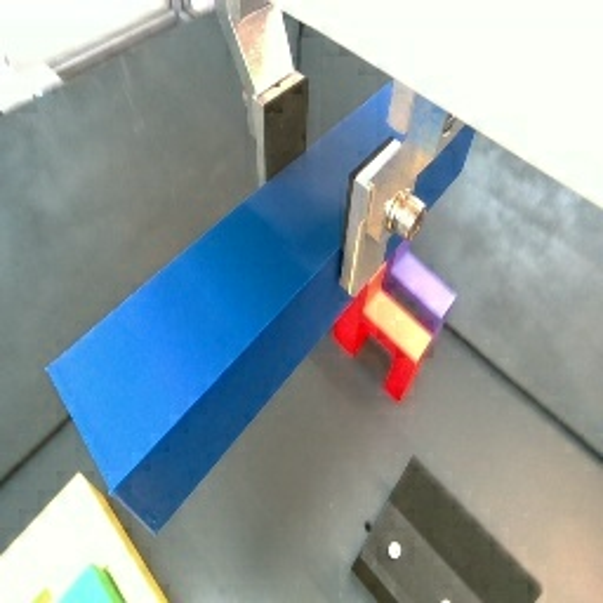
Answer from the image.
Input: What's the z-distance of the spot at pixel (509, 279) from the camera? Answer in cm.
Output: 40 centimeters.
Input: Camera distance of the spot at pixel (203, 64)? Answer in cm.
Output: 44 centimeters.
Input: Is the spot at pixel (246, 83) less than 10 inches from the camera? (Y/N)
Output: Y.
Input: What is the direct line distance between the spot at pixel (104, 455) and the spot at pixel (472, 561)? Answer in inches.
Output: 12 inches.
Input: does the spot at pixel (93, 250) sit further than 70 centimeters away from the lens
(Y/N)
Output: N.
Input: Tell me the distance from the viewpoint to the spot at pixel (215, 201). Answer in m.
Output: 0.45 meters.
